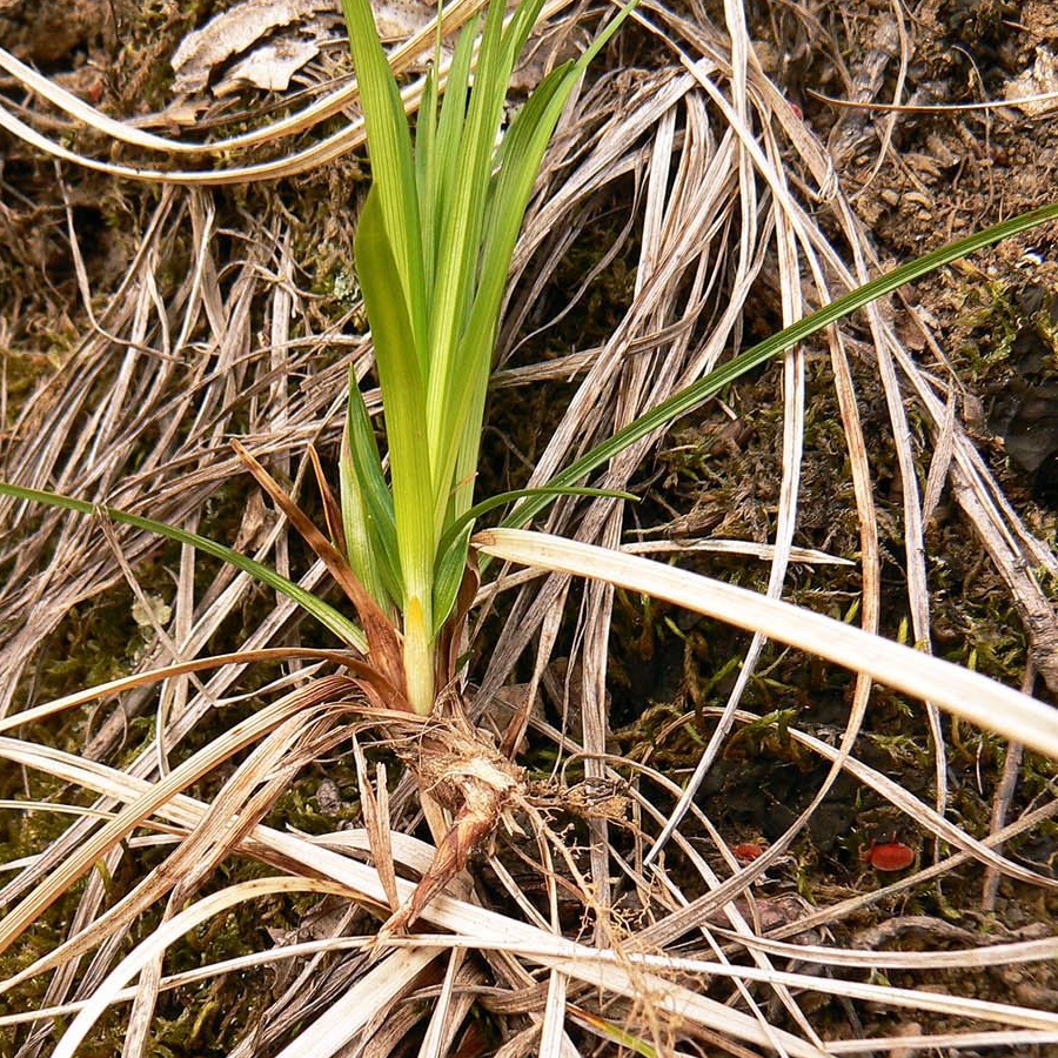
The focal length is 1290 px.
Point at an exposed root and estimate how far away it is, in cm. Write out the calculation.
Position in the image: (461, 799)
Edges: (401, 935), (464, 708)
Size in pixels = sqrt((464 - 401)^2 + (935 - 708)^2) = 236 px
Physical size: about 3.5 cm
Depth = focal length * physical size / size in pixels = 1290 * 3.5 / 236 = 19.1 cm
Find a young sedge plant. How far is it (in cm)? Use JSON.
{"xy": [433, 260], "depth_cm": 19.9}
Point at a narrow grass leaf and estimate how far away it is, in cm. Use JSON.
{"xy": [359, 33], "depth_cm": 18.7}
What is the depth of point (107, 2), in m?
0.295
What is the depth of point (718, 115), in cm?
24.6
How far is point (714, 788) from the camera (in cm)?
20.9
